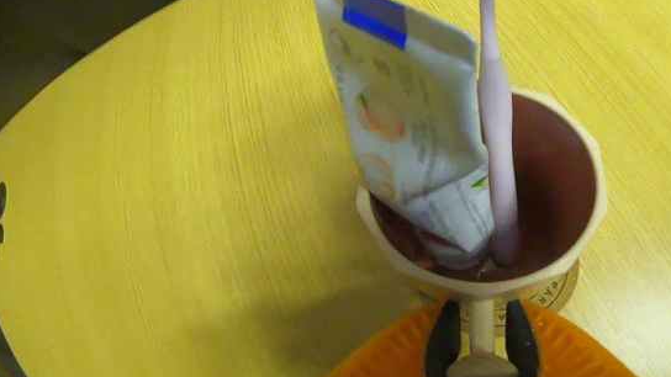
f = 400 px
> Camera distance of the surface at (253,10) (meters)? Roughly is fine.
approximately 0.34 meters
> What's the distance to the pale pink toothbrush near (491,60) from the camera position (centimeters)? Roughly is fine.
approximately 10 centimeters
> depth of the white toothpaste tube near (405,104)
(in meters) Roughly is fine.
approximately 0.08 meters
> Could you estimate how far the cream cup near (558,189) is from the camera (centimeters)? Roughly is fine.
approximately 12 centimeters
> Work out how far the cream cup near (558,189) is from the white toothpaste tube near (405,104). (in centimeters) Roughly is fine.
approximately 8 centimeters
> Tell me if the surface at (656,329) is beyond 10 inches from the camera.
no
